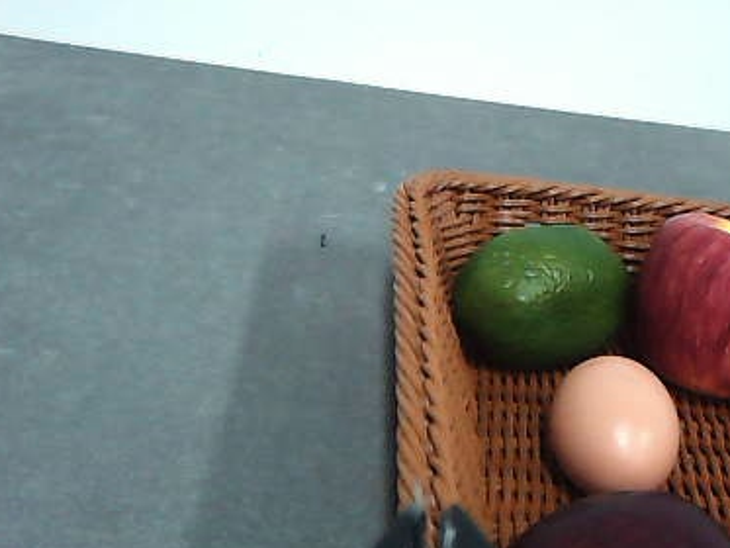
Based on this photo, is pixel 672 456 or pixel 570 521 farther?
pixel 672 456

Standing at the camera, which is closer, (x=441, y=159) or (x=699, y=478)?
(x=699, y=478)

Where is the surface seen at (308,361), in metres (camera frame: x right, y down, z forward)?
(-0.024, 0.037, 0.375)

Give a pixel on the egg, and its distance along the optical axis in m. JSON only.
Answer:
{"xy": [613, 423], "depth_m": 0.280}

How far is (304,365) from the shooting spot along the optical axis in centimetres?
37.3

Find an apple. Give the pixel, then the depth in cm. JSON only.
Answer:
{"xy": [729, 304], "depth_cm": 32.5}

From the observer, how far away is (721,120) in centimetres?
73.0

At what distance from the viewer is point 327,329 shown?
0.399 metres

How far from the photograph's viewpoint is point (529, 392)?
0.351 m

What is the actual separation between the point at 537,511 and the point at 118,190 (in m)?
0.312

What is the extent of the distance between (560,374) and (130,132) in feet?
1.118

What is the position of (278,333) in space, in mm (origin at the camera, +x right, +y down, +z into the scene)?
(-37, 26, 391)

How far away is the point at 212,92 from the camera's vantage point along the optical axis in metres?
0.668

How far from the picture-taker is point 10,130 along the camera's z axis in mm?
560

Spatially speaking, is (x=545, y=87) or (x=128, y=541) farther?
(x=545, y=87)

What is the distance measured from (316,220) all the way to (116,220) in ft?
0.338

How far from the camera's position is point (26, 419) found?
0.325 metres

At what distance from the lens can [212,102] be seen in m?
0.650

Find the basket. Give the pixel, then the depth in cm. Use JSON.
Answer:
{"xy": [435, 341], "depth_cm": 27.7}

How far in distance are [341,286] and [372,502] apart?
0.498 feet
